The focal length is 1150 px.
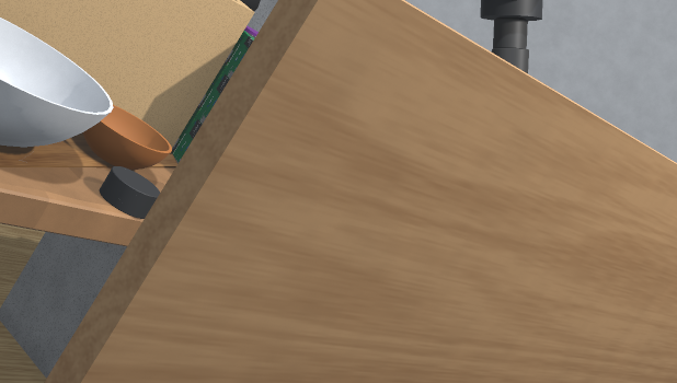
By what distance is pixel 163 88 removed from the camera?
1.131 metres

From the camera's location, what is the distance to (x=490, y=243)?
76.9cm

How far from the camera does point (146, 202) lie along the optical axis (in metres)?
0.942

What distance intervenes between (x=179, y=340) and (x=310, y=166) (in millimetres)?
113

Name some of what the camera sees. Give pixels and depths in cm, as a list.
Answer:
- cylinder [129,192]: 93.3 cm
- bowl [124,148]: 100.4 cm

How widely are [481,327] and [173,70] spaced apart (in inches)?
17.71

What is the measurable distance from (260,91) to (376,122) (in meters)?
0.094

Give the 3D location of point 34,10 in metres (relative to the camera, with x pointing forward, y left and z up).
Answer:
(1.019, 0.270, 0.161)

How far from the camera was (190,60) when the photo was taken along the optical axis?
3.711 feet

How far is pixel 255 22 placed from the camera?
6.462ft

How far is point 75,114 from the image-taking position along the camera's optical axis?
0.871 meters

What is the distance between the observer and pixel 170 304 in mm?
570

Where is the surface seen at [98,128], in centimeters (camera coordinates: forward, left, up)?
(100.3, 21.0, 5.5)

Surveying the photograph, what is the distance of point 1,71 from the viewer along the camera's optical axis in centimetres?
98.9
